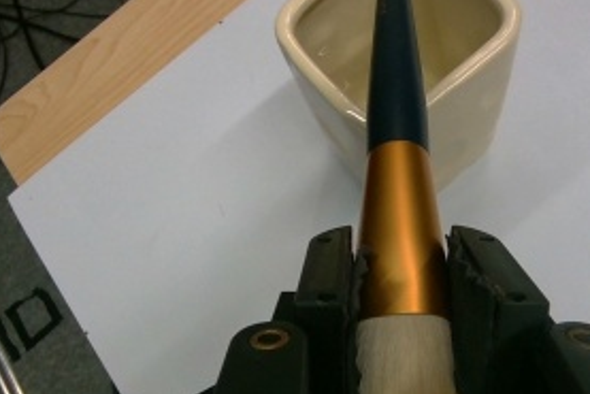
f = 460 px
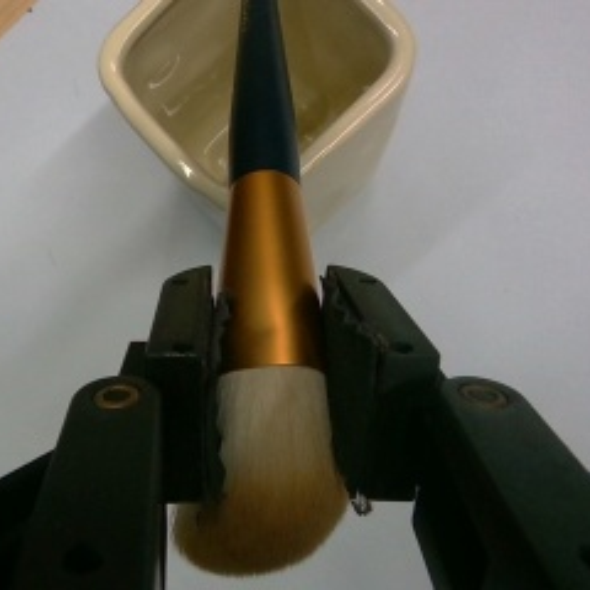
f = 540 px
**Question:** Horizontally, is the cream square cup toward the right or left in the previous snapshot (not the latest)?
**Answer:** right

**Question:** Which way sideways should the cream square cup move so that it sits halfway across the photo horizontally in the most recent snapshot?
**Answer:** right

